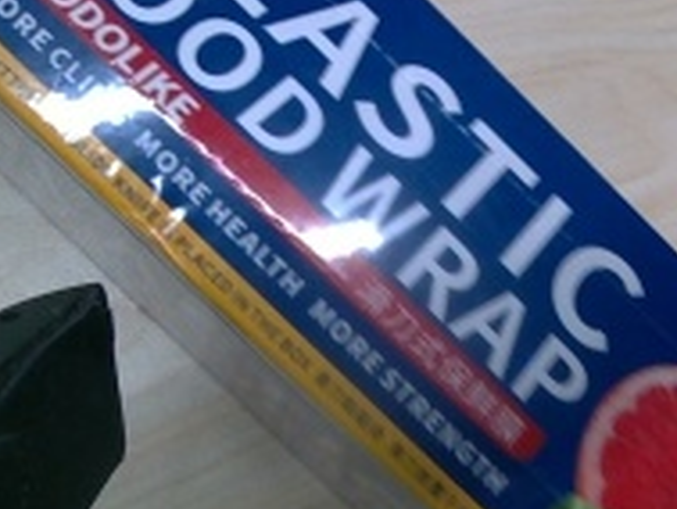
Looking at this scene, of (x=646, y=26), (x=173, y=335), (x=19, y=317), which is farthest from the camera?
(x=646, y=26)

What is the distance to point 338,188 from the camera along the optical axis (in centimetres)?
9.4

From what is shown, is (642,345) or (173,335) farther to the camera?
(173,335)

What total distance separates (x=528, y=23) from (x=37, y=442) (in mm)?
135

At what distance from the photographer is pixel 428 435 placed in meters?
0.090

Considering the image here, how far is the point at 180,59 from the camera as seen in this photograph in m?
0.095

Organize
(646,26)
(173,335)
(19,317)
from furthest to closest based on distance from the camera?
(646,26) > (173,335) > (19,317)

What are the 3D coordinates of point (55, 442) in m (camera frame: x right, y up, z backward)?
(-0.028, -0.019, -0.080)

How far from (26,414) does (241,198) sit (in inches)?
1.28

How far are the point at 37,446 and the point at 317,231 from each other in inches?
1.46

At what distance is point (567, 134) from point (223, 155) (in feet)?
0.320

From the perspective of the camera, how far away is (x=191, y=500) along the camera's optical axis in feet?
0.445

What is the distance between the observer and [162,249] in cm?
9.1

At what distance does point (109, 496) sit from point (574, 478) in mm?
80

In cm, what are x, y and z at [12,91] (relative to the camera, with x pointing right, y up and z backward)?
(-3.6, 1.8, -9.1)

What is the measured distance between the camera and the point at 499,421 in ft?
0.299

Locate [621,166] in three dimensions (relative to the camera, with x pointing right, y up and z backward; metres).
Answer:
(0.063, 0.019, -0.167)

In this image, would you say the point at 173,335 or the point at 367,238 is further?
the point at 173,335

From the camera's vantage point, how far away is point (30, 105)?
3.58 inches

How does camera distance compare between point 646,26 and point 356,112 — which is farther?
point 646,26

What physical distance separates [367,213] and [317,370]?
0.020 meters

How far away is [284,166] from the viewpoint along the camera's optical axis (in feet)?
0.308

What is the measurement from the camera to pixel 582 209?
10.0 cm
